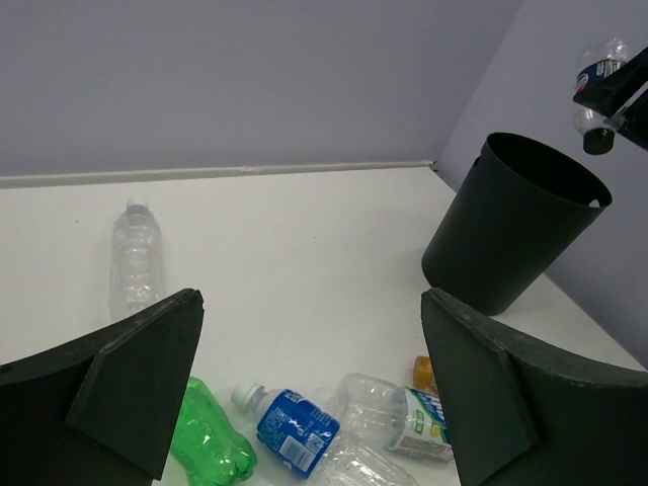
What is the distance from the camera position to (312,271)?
631 millimetres

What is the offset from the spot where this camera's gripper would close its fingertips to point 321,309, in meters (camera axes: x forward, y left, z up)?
(0.430, 0.002, -0.072)

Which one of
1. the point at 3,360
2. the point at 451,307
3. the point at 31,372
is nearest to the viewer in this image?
the point at 31,372

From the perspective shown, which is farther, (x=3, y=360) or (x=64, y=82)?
(x=64, y=82)

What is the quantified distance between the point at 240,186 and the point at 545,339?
0.60m

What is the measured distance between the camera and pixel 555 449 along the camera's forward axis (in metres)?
0.06

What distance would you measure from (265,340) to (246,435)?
4.88 inches

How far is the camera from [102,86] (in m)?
0.59

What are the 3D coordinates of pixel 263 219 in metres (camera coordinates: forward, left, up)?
(0.695, 0.110, 0.052)

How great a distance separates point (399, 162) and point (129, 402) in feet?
3.21

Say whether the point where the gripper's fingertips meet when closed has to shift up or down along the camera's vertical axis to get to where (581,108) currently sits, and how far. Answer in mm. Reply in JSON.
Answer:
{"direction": "up", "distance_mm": 180}

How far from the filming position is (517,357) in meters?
0.08

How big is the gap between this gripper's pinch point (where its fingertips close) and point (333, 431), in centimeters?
29.8

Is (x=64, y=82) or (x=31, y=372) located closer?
(x=31, y=372)

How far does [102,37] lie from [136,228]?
0.27m

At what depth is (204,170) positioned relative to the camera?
2.477 ft

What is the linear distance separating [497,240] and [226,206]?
44.5 cm

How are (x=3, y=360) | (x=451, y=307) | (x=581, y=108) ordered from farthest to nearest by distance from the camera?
1. (x=581, y=108)
2. (x=3, y=360)
3. (x=451, y=307)

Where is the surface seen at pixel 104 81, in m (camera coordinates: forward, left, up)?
(0.585, 0.332, 0.250)

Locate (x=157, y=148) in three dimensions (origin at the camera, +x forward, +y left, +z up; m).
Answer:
(0.697, 0.300, 0.178)

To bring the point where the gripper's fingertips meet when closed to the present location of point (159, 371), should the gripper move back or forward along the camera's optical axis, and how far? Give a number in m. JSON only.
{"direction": "back", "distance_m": 0.037}

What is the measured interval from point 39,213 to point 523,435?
67.1cm

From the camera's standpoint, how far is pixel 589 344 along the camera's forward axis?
27.22 inches

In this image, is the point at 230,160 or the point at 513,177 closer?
the point at 513,177

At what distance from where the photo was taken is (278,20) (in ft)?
2.09

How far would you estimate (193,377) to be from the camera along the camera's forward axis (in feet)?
1.35

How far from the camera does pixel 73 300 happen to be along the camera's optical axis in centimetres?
47.9
